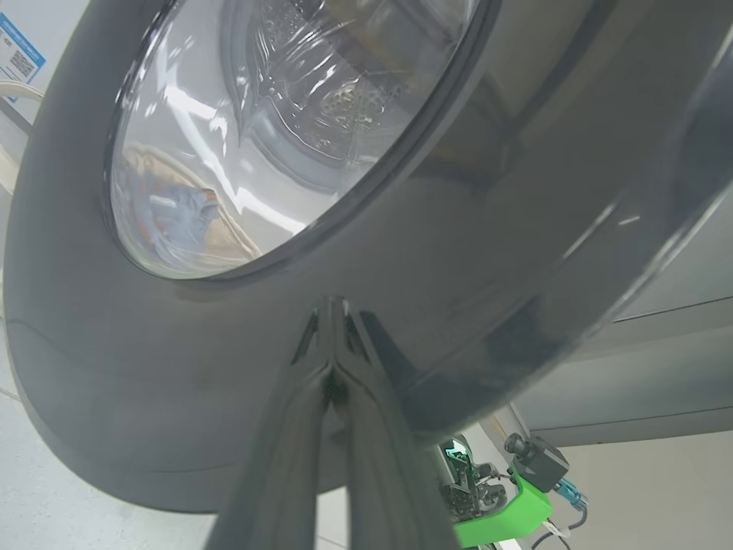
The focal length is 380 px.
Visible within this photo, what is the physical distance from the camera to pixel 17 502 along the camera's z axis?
422 millimetres

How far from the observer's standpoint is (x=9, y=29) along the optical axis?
426mm

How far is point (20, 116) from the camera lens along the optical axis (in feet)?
1.711

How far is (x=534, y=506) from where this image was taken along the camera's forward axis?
13.18 inches

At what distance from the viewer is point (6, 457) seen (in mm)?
426

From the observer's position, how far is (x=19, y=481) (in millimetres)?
430
